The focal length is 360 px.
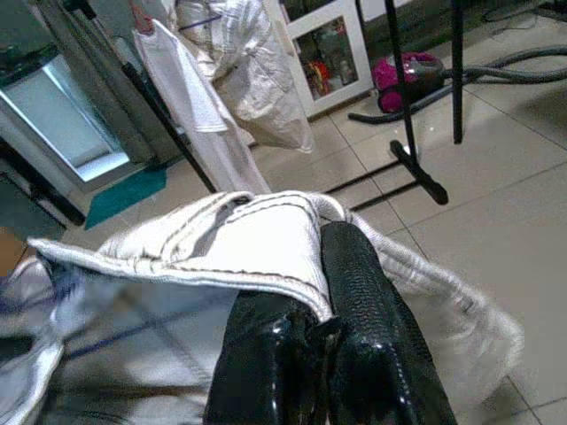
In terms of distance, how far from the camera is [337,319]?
60 millimetres

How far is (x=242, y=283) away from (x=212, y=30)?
36.47 inches

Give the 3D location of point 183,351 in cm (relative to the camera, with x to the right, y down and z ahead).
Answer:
(-3.0, 4.3, 10.9)

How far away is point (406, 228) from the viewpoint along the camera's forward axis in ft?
3.48

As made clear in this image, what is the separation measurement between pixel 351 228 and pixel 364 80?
1.59 meters

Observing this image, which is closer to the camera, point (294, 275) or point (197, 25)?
point (294, 275)

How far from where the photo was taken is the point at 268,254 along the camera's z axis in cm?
7.4

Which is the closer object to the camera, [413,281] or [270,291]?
[270,291]

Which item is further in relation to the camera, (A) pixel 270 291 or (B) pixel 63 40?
(B) pixel 63 40

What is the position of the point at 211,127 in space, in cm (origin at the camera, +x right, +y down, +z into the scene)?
(-16.3, -18.5, 80.5)

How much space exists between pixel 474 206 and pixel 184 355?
3.523 feet

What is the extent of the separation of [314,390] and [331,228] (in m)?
0.03

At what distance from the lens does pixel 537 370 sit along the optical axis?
2.363 ft

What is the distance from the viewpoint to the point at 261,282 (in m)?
0.07

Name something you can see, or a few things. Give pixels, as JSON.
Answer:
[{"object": "white hem", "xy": [256, 240]}]

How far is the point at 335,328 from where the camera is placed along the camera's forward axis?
0.196ft

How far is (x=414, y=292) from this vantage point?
0.361 feet

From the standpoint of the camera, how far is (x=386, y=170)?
1.25 metres
